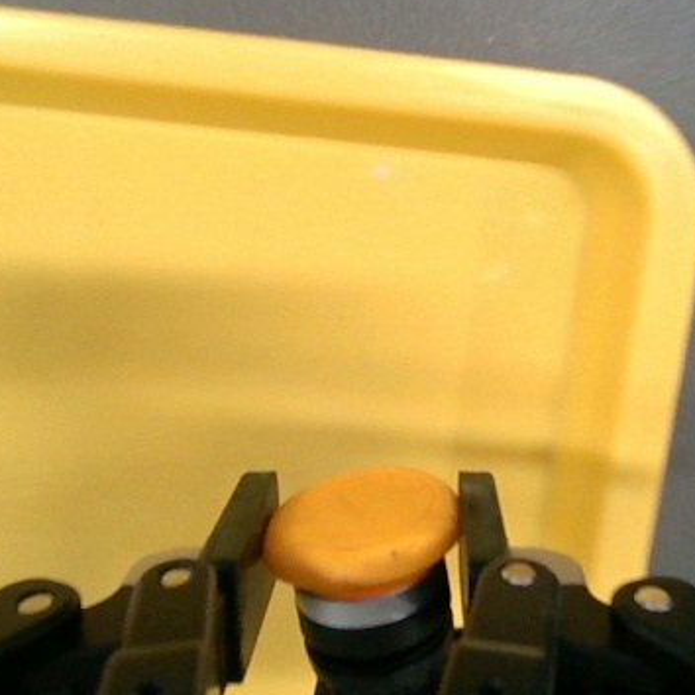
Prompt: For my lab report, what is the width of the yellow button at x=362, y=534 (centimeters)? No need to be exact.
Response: About 4 cm.

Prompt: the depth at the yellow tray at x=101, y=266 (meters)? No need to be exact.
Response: Roughly 0.22 m from the viewpoint.

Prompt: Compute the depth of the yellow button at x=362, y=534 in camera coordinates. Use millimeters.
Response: 133 mm from the camera.

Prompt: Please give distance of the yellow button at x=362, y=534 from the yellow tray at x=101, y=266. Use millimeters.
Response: Roughly 131 mm in a straight line.

